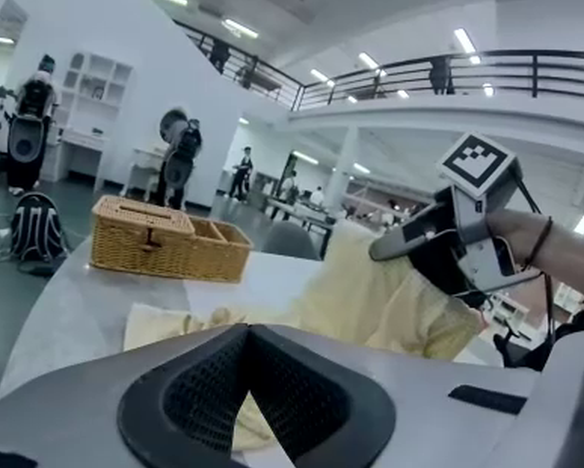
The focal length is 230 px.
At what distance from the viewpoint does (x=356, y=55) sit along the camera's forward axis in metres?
5.864

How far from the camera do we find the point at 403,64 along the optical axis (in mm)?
3374

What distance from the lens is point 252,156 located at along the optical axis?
21.705ft

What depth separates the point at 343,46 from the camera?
18.543ft

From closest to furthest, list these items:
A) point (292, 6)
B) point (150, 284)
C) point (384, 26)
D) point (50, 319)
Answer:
point (50, 319) → point (150, 284) → point (384, 26) → point (292, 6)

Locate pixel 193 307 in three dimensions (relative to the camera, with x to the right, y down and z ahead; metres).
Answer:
(-0.155, 0.123, 0.343)

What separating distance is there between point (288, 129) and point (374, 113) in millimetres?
2698

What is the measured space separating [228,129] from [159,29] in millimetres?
2044

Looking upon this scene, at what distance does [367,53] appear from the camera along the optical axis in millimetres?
5612

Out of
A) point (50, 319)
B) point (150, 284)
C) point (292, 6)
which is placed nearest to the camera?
point (50, 319)

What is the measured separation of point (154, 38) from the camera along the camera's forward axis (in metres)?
2.330

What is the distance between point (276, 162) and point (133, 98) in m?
5.000

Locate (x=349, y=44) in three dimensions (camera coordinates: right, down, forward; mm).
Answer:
(1934, -5445, 5492)

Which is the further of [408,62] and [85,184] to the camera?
[408,62]

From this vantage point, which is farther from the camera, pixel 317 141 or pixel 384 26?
pixel 317 141

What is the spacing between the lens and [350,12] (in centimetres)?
425.5

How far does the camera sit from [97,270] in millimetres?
293

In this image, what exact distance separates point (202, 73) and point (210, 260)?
3.946 metres

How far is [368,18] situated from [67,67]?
19.644ft

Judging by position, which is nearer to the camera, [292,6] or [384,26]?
[384,26]

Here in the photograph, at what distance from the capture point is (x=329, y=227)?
2160 mm

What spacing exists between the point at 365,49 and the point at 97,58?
6709 mm

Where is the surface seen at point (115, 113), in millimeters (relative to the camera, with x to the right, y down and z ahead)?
(-2517, -1752, 2417)
